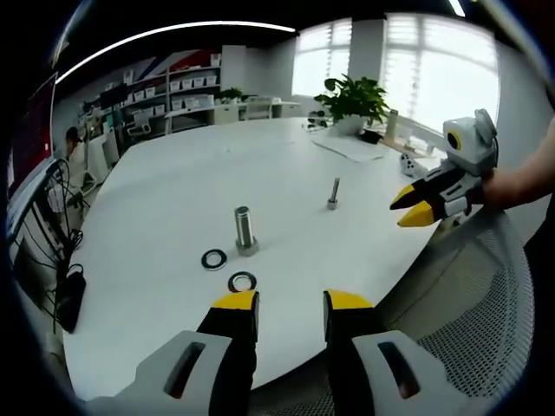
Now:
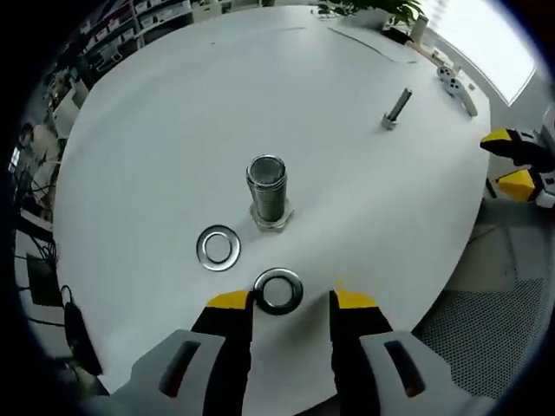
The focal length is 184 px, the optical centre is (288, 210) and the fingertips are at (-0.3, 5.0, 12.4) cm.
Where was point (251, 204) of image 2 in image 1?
[237, 239]
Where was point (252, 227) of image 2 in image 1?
[235, 252]
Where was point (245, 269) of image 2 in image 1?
[227, 271]
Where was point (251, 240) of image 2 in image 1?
[233, 258]
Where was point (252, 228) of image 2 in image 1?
[235, 253]
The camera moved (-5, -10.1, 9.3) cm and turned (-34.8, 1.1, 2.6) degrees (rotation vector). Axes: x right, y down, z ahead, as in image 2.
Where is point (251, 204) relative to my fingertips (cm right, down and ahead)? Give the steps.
Same point in image 1: (237, 239)
Lens distortion: small
With the camera's turn undone = (237, 239) rotated by (34.8, -1.1, -2.6) degrees = (227, 124)
Shift in y = 124 - 204 = -80 px
Pixels from centre = 124 - 210 = -86 px
Depth = (focal length * move down - pixels from centre * move ahead) / shift = (184 * (-10.1) - (-86) * 9.3) / (-80) = (-1858.4 - (-799.8)) / (-80) = -1058.6 / (-80) = 13.2 cm
Right of the camera = (x - centre x) * depth / focal length = (251 - 288) * 13.2 / 184 = -2.7 cm
Down from the camera = (y - centre y) * depth / focal length = (204 - 210) * 13.2 / 184 = -0.4 cm
Offset = (right, down, depth) - fingertips = (-2.7, -0.4, 13.2) - (-0.3, 5.0, 12.4) = (-2.4, -5.4, 0.8) cm
Is that point where the fingertips would close? no
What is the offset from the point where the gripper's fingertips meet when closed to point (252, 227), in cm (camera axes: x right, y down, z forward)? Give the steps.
Same point in image 1: (235, 252)
Lens distortion: small
With the camera's turn undone = (235, 252) rotated by (34.8, -1.1, -2.6) degrees = (228, 139)
Shift in y = 139 - 227 = -88 px
Pixels from centre = 139 - 210 = -71 px
Depth = (focal length * move down - pixels from centre * move ahead) / shift = (184 * (-10.1) - (-71) * 9.3) / (-88) = (-1858.4 - (-660.3)) / (-88) = -1198.1 / (-88) = 13.6 cm
Right of the camera = (x - centre x) * depth / focal length = (252 - 288) * 13.6 / 184 = -2.7 cm
Down from the camera = (y - centre y) * depth / focal length = (227 - 210) * 13.6 / 184 = 1.3 cm
Offset = (right, down, depth) - fingertips = (-2.7, 1.3, 13.6) - (-0.3, 5.0, 12.4) = (-2.4, -3.7, 1.2) cm
Is that point where the fingertips would close? no
